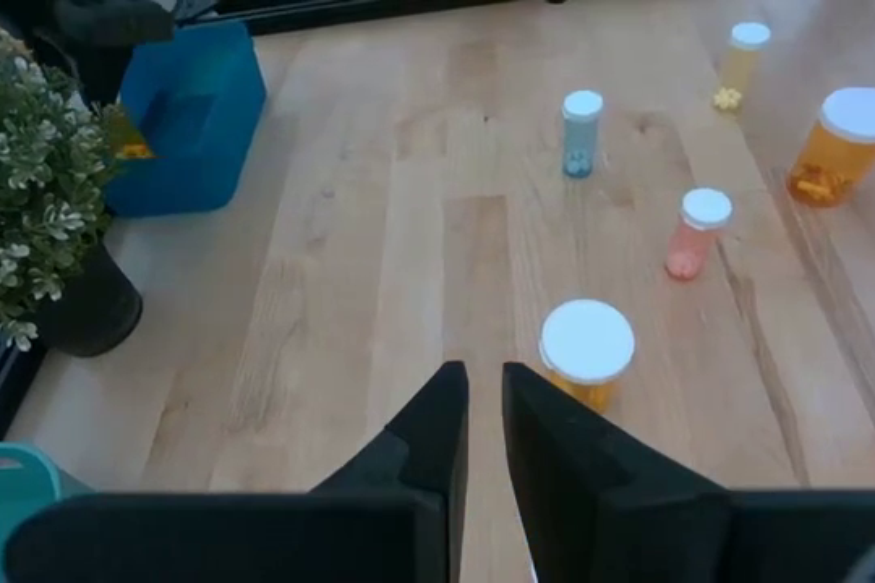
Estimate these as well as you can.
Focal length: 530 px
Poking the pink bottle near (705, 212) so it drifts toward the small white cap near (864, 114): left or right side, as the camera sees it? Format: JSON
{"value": "left"}
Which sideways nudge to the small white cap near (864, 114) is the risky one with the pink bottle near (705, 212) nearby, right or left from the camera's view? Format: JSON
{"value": "left"}
